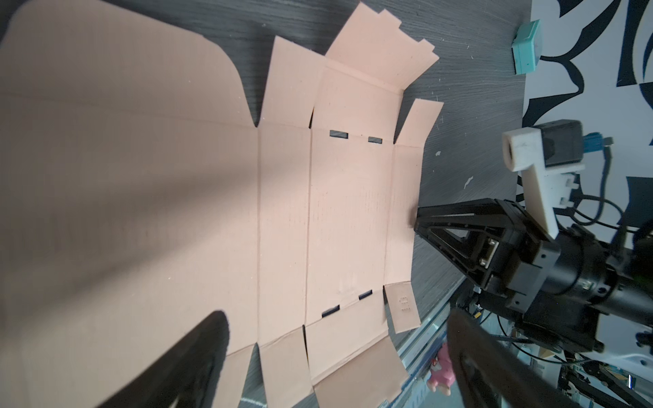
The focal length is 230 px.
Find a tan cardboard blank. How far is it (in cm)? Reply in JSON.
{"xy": [284, 364], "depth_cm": 17.6}
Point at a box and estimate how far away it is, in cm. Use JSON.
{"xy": [175, 213], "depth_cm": 12.3}
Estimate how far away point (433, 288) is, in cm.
33.2
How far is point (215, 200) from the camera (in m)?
0.13
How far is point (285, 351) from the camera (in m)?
0.18
